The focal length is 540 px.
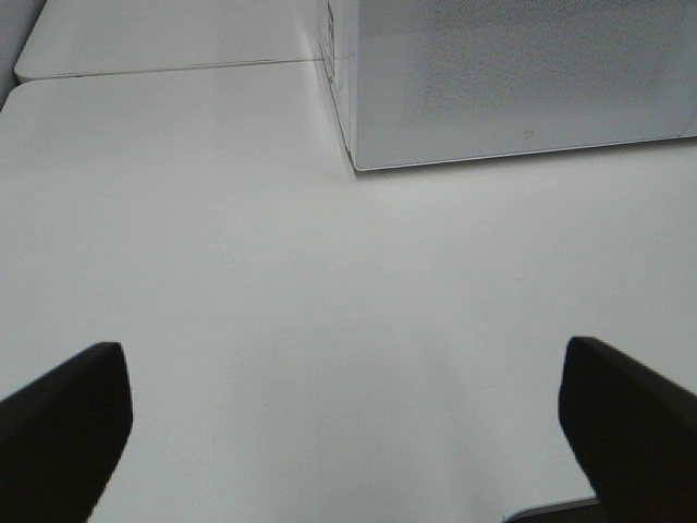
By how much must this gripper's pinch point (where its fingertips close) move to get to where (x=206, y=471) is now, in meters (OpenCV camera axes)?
(-0.091, 0.120, 0.231)

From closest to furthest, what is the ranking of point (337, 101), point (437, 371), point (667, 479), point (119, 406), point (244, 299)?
1. point (667, 479)
2. point (119, 406)
3. point (437, 371)
4. point (244, 299)
5. point (337, 101)

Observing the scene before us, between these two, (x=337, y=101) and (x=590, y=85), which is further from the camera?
(x=337, y=101)

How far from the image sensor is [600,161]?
1.763 ft

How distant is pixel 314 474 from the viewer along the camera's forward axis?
34.9 centimetres

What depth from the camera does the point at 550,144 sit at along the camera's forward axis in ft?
1.745

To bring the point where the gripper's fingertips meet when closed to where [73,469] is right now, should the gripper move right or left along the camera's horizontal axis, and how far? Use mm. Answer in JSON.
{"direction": "left", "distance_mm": 49}

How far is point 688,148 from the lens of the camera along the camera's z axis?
547 millimetres

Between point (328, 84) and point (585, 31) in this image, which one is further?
point (328, 84)

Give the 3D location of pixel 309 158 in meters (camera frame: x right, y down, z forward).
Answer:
(-0.038, -0.083, 0.559)

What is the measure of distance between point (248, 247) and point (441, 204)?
0.184 m

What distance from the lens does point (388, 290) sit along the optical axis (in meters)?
0.444

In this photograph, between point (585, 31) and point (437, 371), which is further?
point (585, 31)

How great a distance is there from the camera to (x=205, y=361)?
40.6cm

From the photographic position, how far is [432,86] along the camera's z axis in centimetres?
46.2

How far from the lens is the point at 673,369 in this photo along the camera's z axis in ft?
1.277

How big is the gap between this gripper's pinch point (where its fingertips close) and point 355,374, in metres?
0.282

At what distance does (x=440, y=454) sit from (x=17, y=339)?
1.087 ft

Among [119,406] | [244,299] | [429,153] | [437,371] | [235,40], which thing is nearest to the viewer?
[119,406]

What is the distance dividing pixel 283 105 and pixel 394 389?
370 millimetres

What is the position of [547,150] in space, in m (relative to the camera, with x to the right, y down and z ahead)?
(0.200, -0.086, 0.538)

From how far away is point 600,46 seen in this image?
0.461 metres

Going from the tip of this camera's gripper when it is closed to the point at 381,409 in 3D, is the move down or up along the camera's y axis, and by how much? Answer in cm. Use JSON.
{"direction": "down", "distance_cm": 8.8}

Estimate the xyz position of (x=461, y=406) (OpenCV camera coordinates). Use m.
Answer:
(0.080, 0.118, 0.376)

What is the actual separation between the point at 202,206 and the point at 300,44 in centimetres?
30.9

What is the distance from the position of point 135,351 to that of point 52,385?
0.341 m
